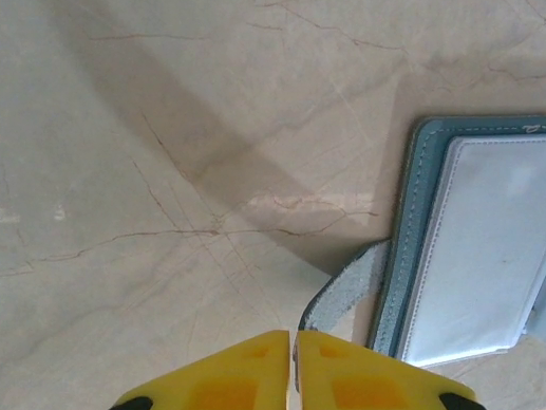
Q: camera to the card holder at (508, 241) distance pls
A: The card holder at (508, 241) sits about 14.0 cm away.
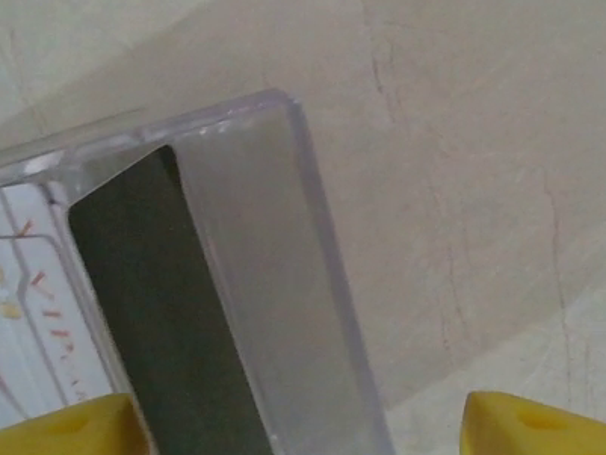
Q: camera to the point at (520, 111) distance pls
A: The point at (520, 111) sits about 15.5 cm away.
